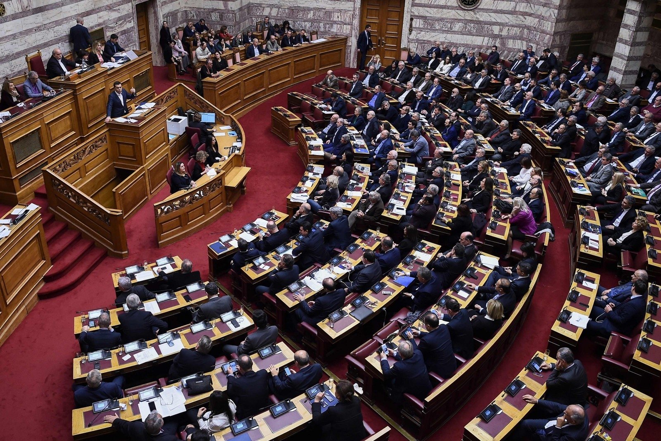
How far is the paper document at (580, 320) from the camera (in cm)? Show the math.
Edges: (570, 316), (587, 323)
Actual span ≈ 26.4 cm
Apparent span = √((587 − 570)² + (323 − 316)²) = 18 px
Focal length ≈ 540 px
Distance from the camera = focal length × actual span ÷ apparent span = 540 × 26.4 ÷ 18 = 792.0 cm
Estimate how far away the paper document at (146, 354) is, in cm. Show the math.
Edges: (136, 361), (156, 351)
Actual span ≈ 30.2 cm
Apparent span = √((156 − 136)² + (361 − 351)²) = 22 px
Distance from the camera = focal length × actual span ÷ apparent span = 540 × 30.2 ÷ 22 = 741.3 cm
